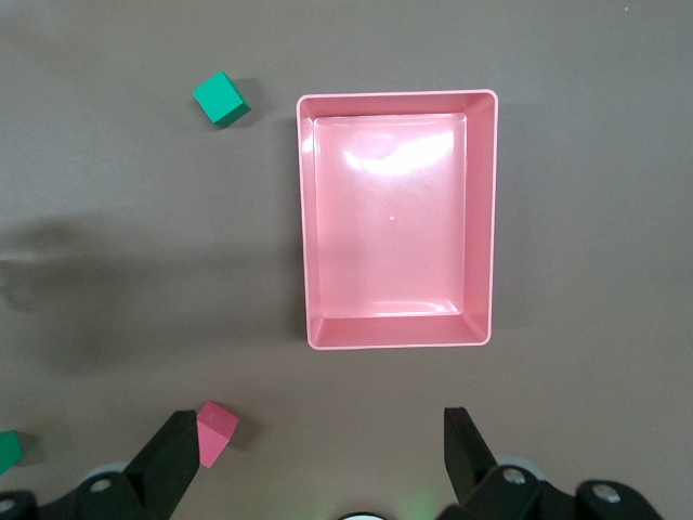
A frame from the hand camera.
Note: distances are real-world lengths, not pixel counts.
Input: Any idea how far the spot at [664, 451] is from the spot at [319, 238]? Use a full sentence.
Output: From the spot at [664, 451] to the spot at [319, 238] it is 66.7 cm.
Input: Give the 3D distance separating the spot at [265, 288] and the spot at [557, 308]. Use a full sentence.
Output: The distance from the spot at [265, 288] to the spot at [557, 308] is 45.1 cm.
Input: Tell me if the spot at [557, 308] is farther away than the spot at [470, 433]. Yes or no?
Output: yes
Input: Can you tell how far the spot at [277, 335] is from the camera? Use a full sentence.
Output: Looking through the camera, the spot at [277, 335] is about 65.9 cm away.
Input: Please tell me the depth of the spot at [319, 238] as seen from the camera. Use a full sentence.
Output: The camera is separated from the spot at [319, 238] by 63.1 cm.
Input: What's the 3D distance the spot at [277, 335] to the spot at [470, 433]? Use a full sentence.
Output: A string stretched from the spot at [277, 335] to the spot at [470, 433] would measure 55.6 cm.
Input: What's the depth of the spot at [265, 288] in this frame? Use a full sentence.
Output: Seen from the camera, the spot at [265, 288] lies at a depth of 64.6 cm.
